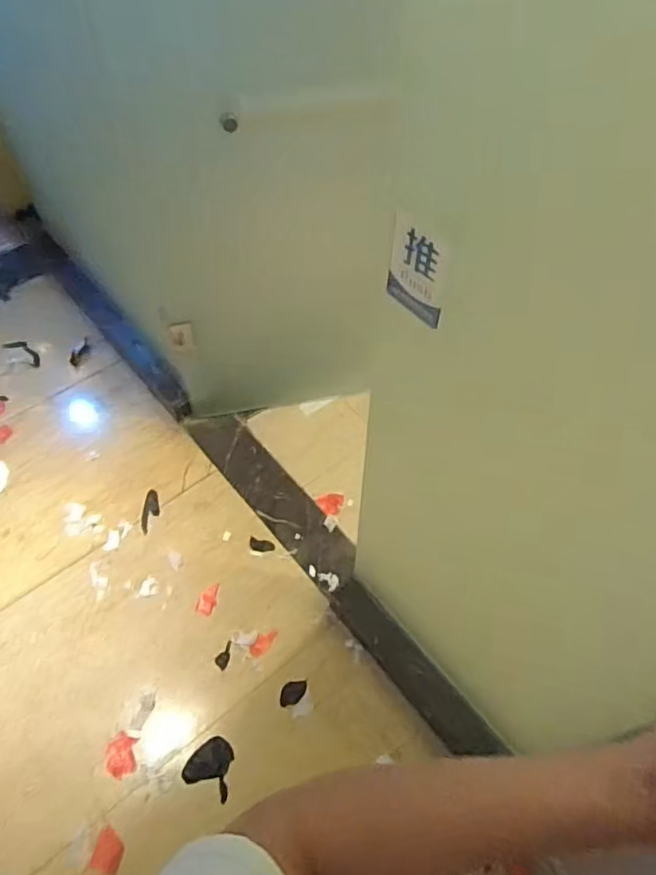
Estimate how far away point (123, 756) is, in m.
1.274
